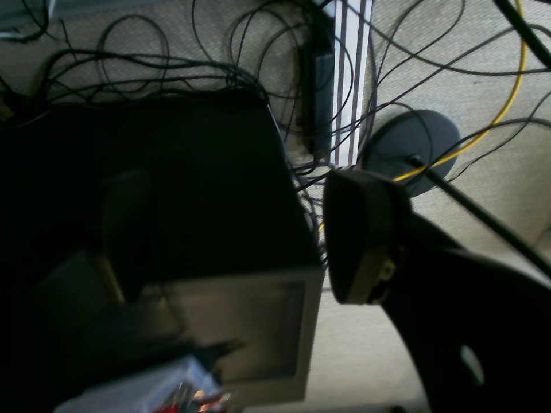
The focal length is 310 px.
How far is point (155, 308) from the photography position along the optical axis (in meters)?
0.248

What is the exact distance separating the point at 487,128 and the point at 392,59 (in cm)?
32.4

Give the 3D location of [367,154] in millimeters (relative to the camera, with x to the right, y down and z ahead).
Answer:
(212, -122, 758)

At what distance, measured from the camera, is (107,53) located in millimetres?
566

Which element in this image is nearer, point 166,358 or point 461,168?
point 166,358

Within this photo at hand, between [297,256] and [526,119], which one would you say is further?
[526,119]

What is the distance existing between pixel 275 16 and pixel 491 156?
2.190 feet

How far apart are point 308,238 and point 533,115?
832 mm

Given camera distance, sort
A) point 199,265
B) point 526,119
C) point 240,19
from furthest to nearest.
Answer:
point 526,119, point 240,19, point 199,265

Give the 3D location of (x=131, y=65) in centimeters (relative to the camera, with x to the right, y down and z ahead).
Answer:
(-28.1, -27.5, 58.6)

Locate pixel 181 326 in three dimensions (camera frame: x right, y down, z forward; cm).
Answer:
(-8.3, 10.5, 26.6)

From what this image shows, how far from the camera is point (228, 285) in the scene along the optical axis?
0.243 m

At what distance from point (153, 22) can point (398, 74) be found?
1.632 feet

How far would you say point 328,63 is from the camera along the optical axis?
23.36 inches

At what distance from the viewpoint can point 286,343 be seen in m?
0.304

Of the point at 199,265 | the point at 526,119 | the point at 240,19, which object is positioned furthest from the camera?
the point at 526,119

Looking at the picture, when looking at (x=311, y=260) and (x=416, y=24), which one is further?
(x=416, y=24)

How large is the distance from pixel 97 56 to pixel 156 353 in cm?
56.1

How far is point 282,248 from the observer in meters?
0.261

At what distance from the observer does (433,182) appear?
2.427 ft

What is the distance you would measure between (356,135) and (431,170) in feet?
0.692

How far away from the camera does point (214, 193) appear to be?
323 mm

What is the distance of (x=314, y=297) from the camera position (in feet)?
0.885
